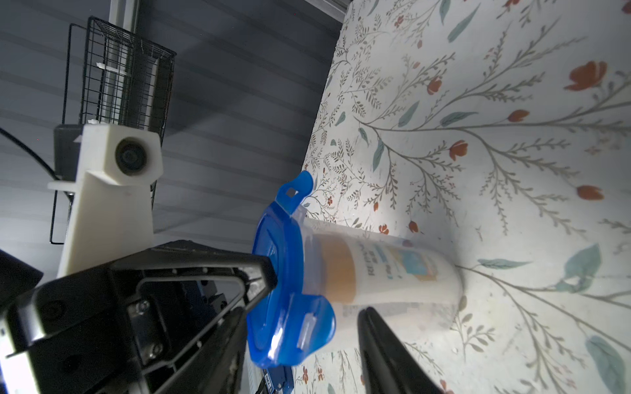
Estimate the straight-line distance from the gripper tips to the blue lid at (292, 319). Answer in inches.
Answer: 0.3 in
